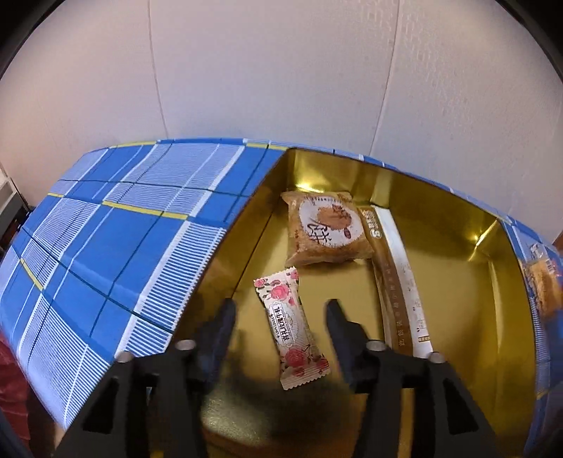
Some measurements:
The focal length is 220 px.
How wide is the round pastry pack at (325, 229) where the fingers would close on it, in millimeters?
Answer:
~63 mm
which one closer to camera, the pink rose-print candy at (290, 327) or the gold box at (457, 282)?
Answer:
the pink rose-print candy
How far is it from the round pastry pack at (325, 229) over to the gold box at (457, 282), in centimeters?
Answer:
~15.7 cm
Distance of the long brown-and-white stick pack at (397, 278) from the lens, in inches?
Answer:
~6.1 in
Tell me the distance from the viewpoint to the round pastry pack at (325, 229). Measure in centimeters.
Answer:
~16.7 cm
